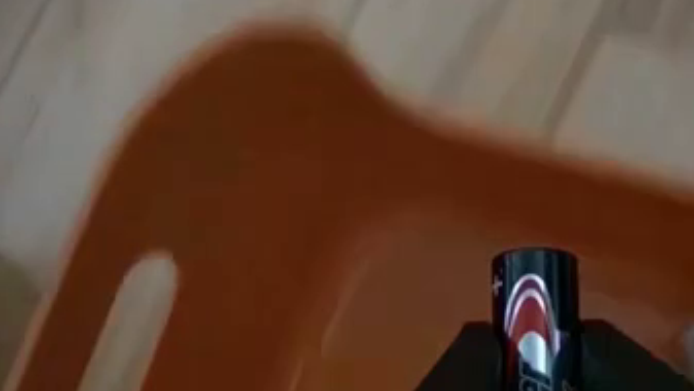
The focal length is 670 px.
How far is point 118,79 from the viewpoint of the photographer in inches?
9.34

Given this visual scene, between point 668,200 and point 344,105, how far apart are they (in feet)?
0.214

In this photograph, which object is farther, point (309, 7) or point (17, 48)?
point (17, 48)

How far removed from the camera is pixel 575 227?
0.493 feet

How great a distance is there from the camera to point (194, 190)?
137mm

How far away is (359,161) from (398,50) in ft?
0.188

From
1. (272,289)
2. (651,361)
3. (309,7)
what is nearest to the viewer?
(651,361)

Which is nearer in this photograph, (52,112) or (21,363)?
(21,363)

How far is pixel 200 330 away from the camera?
0.151 metres

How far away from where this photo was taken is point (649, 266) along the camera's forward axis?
0.149m

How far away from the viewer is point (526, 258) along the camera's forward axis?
100mm

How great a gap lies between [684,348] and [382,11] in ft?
0.425

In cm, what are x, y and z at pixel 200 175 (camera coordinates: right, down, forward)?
(-2.8, -0.4, 13.7)

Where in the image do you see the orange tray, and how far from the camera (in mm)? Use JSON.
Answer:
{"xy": [206, 217], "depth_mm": 143}

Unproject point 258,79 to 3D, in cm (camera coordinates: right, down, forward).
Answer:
(-1.6, -2.1, 12.8)

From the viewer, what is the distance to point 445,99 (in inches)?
7.51

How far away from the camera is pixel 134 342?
0.209m

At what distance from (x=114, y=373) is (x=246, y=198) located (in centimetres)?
9.3
